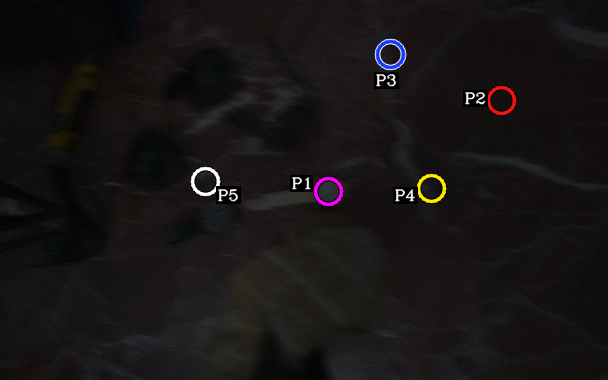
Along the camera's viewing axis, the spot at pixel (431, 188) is 26.9 cm out.
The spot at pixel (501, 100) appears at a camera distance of 27.3 cm.
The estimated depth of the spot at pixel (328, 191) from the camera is 27.4 cm.
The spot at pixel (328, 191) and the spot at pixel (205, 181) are 16.1 cm apart.
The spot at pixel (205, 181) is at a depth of 31.2 cm.
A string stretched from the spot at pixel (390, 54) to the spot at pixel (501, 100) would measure 12.7 cm.
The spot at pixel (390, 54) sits 30.0 cm from the camera.
